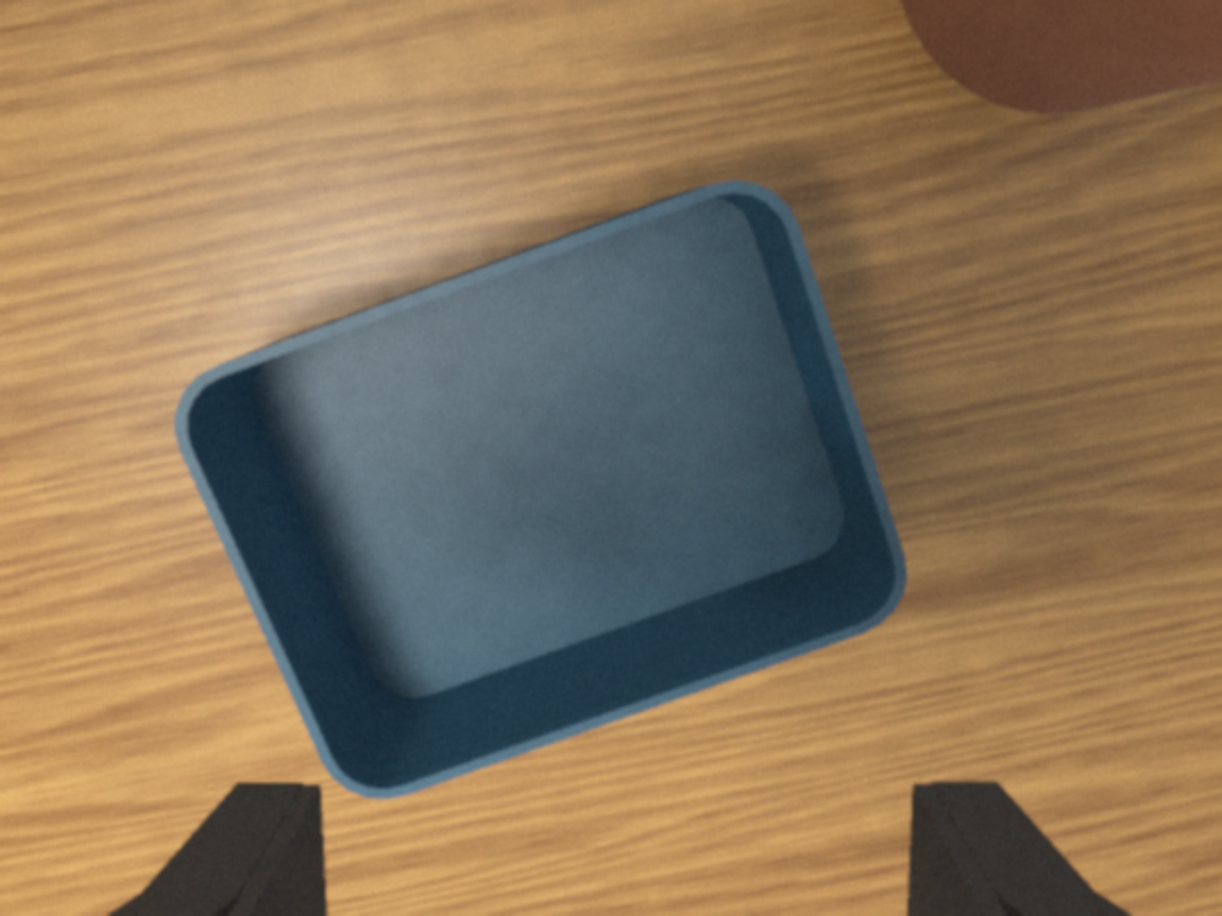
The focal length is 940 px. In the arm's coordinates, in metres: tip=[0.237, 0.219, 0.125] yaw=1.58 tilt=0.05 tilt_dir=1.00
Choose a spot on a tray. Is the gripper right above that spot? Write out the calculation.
Tray: at (549, 490)
Where the gripper would land: (598, 559)
Error right in the picture ≈ -0.011 m
Error up in the picture ≈ 0.016 m
Picture right, in the arm's axes = (cos(yaw), sin(yaw)) = (cos(1.58), sin(1.58)) = (-0.009, 1.000)
Picture up, in the arm's axes = (-sin(yaw), cos(yaw)) = (-1.000, -0.009)
Move = error right × picture right + error up × picture up = -0.011 × (-0.009, 1.000) + 0.016 × (-1.000, -0.009) = (-0.016, -0.011) m
Goal = tip + move = (0.237, 0.219) + (-0.016, -0.011) = (0.221, 0.208) m
Length of the move = √((-0.016)² + (-0.011)²) = 0.019 m
Lined up (within 0.02 m)? 0.019 < 0.02, so yes
